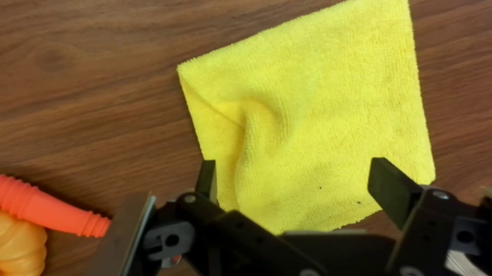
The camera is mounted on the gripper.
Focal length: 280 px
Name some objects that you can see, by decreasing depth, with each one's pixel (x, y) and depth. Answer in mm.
yellow cloth: [293, 115], 181 mm
light orange plastic toy: [23, 250], 172 mm
orange plastic tube: [22, 200], 169 mm

